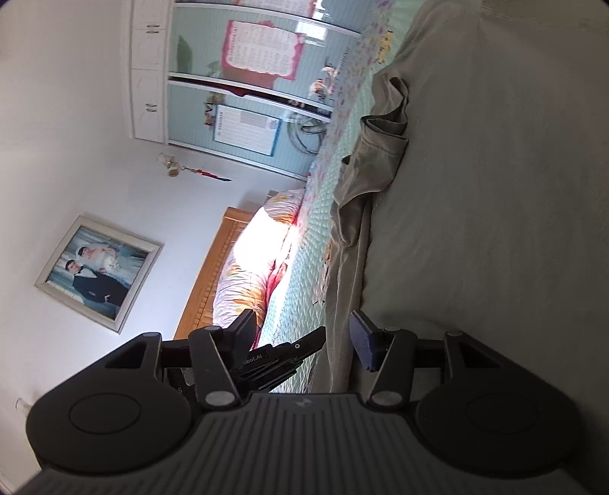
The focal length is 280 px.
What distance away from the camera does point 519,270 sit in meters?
0.075

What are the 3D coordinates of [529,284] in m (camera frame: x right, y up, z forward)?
(0.070, -0.011, 0.069)

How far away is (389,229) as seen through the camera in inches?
8.25

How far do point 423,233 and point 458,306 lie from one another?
6.1cm

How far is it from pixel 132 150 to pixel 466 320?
10.351 ft

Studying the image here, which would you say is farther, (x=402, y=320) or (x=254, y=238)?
(x=254, y=238)

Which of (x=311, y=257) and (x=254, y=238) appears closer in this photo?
(x=311, y=257)

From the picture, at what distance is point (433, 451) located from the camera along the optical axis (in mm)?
38

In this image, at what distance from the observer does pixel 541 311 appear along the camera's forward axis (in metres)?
0.060

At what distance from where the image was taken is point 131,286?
1.697m

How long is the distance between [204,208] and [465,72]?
7.672 ft

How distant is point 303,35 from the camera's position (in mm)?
1698

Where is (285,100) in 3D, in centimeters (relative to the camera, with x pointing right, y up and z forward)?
(-18.1, 126.1, 216.5)

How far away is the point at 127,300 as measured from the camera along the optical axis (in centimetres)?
162.9

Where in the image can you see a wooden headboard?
(213,274)

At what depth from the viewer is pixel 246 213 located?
2110 millimetres

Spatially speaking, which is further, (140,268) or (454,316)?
(140,268)

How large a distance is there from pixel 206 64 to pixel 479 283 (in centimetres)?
259.6
